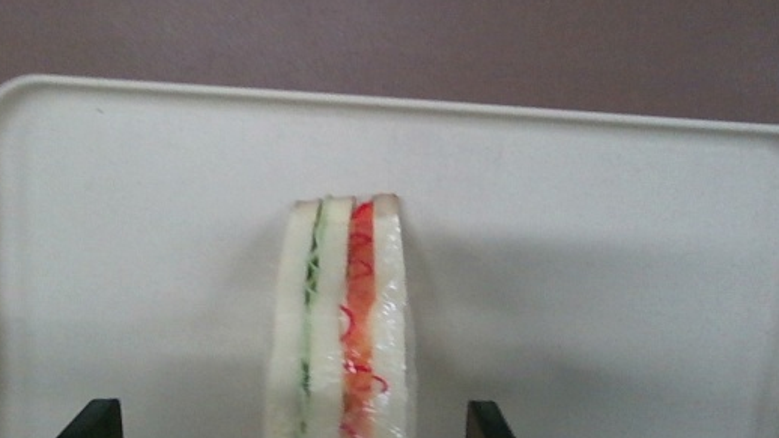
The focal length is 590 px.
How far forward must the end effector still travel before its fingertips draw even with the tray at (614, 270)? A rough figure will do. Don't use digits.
Ten centimetres
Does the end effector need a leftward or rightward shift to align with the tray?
Right
